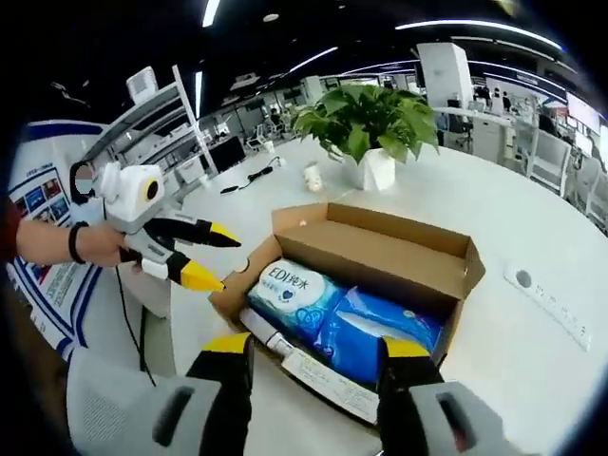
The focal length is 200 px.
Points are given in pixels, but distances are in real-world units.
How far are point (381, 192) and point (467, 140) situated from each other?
381.8 centimetres

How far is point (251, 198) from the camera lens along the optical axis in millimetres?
725

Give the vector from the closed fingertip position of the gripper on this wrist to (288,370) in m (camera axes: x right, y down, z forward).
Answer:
(-0.038, 0.076, 0.048)

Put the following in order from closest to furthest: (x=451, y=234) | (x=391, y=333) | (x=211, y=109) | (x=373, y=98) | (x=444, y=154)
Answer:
(x=391, y=333)
(x=451, y=234)
(x=373, y=98)
(x=444, y=154)
(x=211, y=109)

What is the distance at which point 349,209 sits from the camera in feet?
1.30

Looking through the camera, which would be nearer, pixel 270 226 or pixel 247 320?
pixel 247 320

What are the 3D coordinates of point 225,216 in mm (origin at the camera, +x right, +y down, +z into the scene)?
(-320, -101, 665)

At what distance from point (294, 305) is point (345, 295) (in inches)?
2.58

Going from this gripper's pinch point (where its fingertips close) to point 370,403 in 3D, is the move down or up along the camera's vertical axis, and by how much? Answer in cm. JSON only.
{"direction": "down", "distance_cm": 8.9}

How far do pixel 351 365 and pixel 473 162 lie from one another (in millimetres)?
825

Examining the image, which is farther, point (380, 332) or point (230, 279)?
point (230, 279)

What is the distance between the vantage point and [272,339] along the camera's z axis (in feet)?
0.81

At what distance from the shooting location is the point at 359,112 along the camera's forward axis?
37.7 cm

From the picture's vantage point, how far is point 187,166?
1.63 meters

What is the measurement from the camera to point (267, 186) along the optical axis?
0.76 meters

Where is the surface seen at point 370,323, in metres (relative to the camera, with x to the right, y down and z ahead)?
(0.063, 0.088, 0.203)

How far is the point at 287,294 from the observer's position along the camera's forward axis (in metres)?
0.26

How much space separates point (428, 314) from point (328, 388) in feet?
0.45

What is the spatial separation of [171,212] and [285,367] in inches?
9.51

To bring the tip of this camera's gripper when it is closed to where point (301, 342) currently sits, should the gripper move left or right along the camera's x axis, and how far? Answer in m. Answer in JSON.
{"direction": "left", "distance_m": 0.028}

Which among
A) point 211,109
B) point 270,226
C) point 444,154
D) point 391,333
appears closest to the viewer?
point 391,333

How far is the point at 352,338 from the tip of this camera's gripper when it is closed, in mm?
91

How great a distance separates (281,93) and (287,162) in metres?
5.86

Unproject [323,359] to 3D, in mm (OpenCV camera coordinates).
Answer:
(11, 139, 212)

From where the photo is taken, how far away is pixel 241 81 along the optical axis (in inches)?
152.69

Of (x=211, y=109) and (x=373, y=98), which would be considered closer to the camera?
(x=373, y=98)

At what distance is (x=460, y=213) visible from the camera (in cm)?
37.3
